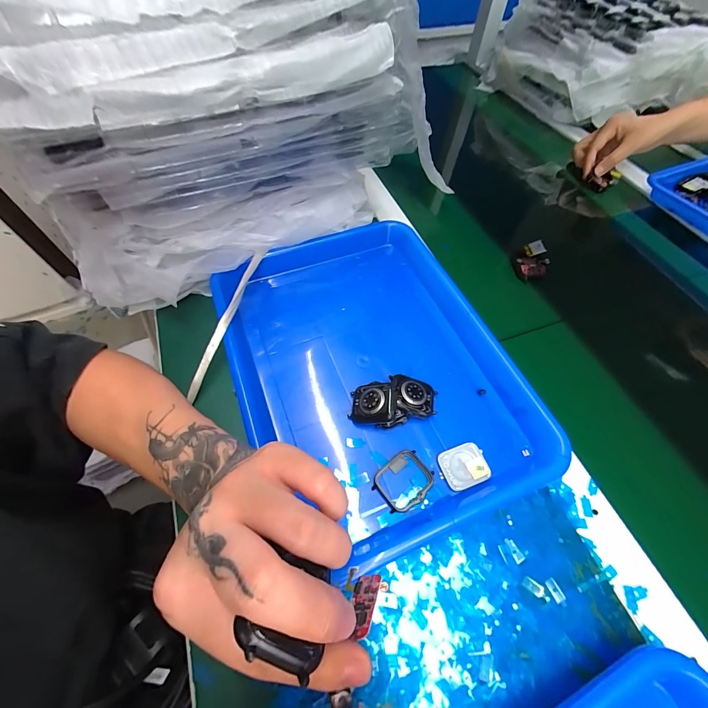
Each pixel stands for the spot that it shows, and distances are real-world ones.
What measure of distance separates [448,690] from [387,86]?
462 mm

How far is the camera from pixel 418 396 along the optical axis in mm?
294

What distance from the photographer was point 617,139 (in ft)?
1.586

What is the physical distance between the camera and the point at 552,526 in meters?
0.261

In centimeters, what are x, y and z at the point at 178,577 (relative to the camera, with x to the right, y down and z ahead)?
(-7.0, 8.9, 12.7)

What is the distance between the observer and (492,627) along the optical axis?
228 millimetres

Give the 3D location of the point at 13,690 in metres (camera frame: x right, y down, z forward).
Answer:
(-0.209, 0.206, 0.196)

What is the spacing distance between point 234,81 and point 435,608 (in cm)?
40.5

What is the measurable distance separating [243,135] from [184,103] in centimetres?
4.7

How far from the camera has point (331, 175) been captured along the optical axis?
335 millimetres

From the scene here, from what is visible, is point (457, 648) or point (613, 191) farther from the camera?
point (613, 191)

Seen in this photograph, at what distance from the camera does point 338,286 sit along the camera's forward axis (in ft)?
1.434

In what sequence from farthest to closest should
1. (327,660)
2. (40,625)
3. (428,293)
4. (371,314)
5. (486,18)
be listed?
(486,18) > (371,314) > (428,293) > (40,625) > (327,660)

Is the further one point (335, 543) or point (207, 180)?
point (207, 180)

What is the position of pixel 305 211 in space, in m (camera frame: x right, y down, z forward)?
(-0.054, -0.159, 0.358)

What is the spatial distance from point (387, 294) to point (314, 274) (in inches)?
4.41

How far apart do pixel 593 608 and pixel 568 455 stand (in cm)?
10.8

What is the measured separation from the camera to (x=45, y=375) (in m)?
0.251

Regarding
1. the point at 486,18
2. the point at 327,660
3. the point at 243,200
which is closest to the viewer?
the point at 327,660

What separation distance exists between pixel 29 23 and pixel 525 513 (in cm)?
48.5

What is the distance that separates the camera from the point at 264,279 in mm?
389

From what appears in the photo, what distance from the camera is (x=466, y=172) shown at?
87.7 cm

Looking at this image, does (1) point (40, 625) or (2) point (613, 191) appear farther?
(2) point (613, 191)
